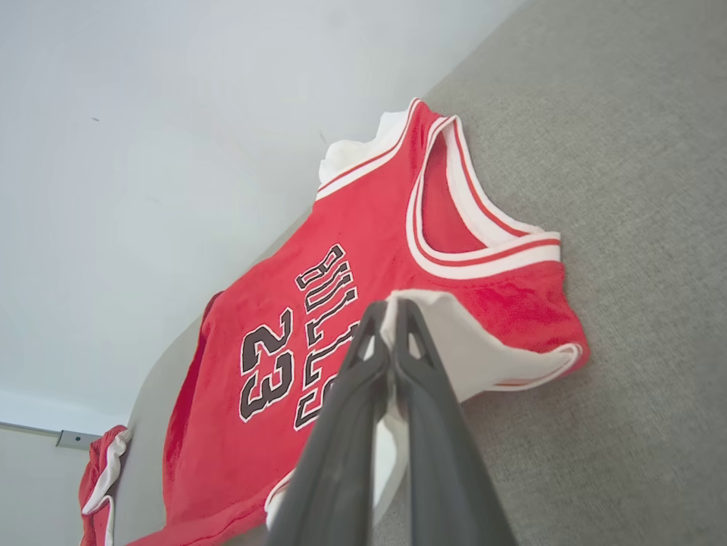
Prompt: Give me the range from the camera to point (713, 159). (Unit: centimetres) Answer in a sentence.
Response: The camera sees point (713, 159) at a depth of 15.3 centimetres.

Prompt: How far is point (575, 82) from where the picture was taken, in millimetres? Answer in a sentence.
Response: Point (575, 82) has a depth from the camera of 237 millimetres.

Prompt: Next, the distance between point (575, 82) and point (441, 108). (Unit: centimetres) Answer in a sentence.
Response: In the real scene, point (575, 82) and point (441, 108) are separated by 13.1 centimetres, point to point.

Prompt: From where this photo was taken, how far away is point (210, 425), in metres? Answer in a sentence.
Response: Looking through the camera, point (210, 425) is about 0.360 metres away.

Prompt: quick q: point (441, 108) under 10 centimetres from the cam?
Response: No.

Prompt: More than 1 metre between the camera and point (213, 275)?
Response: No.

